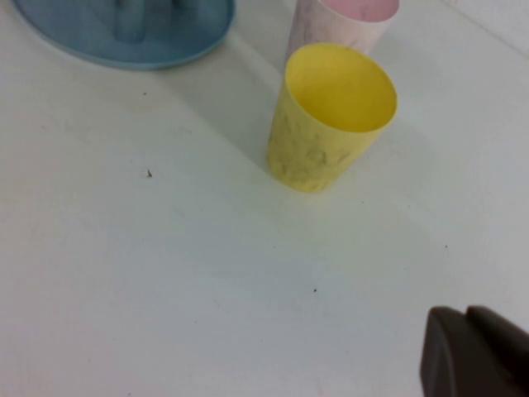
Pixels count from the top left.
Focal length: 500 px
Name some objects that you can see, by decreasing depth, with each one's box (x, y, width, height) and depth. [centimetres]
1. blue cup rack: [13, 0, 222, 70], 40.5 cm
2. yellow cup: [268, 43, 130, 149], 37.1 cm
3. pink cup: [287, 0, 112, 60], 36.2 cm

